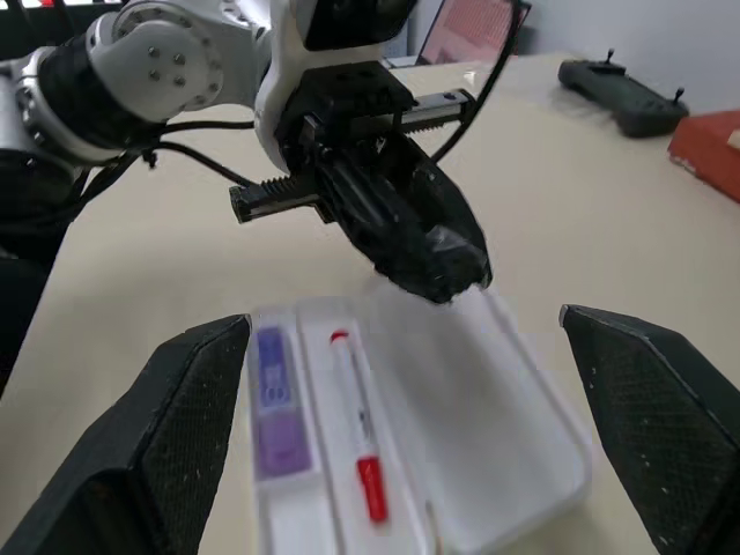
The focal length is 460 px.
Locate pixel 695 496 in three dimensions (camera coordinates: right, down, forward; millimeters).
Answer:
(45, 30, 62)

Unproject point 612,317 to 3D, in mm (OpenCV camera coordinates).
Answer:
(48, 7, 89)

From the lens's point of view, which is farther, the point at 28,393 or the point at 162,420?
the point at 28,393

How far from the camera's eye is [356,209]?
166 mm

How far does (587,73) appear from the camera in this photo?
66.1cm

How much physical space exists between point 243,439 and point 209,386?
21.0 centimetres

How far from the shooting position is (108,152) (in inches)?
10.17

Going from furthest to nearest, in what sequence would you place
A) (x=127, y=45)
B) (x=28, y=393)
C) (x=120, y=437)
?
1. (x=28, y=393)
2. (x=127, y=45)
3. (x=120, y=437)

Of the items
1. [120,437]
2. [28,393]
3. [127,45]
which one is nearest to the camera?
[120,437]

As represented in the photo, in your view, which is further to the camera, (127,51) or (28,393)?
(28,393)

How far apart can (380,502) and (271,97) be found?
0.683 ft

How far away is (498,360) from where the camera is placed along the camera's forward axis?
31.0 centimetres

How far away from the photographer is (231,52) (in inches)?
9.18

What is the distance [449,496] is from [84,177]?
0.287 m

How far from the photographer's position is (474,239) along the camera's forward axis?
0.174 metres

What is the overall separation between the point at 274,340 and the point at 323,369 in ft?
0.143

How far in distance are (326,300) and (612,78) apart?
1.911 feet

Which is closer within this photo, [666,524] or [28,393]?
[666,524]

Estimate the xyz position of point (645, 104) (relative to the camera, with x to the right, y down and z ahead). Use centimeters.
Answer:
(34.9, -22.5, 56.5)

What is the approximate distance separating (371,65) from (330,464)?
21.0 cm

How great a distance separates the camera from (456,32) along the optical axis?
41.01 inches

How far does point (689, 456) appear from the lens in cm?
6.3

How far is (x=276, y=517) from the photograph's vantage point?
0.238m
